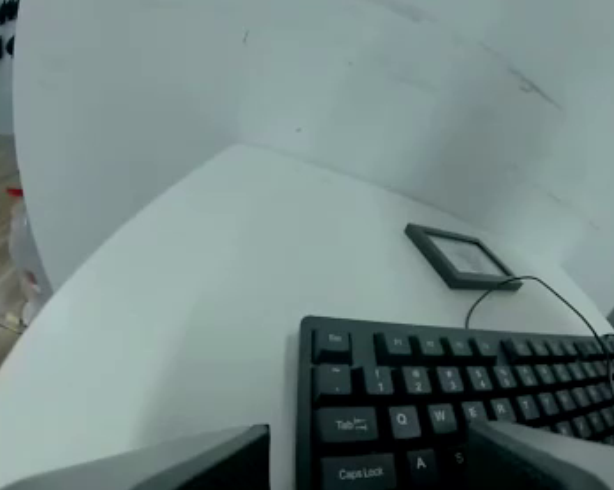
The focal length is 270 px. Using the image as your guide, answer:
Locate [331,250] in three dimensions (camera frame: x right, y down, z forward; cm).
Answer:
(2.2, 0.5, 24.9)

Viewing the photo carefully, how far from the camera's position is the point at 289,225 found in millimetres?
267

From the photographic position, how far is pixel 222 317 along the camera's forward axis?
0.531 ft

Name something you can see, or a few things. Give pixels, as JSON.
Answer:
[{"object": "keyboard", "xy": [471, 398]}]

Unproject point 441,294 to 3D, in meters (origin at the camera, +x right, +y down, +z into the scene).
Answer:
(0.130, 0.046, 0.234)

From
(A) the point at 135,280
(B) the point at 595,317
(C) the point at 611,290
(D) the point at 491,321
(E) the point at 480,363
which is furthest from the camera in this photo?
(C) the point at 611,290

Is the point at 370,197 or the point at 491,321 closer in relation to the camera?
the point at 491,321

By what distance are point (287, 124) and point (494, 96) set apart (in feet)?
1.152

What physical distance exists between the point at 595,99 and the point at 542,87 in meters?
0.139

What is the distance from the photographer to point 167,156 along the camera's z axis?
19.20 inches

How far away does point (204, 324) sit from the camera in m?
0.155

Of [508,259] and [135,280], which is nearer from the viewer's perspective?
[135,280]

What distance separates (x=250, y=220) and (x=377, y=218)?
0.167 metres

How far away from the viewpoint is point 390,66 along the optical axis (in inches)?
14.97

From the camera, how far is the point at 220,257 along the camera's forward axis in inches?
8.06

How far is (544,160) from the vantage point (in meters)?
0.399

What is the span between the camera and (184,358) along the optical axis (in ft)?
0.441

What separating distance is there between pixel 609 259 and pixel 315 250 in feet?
2.886
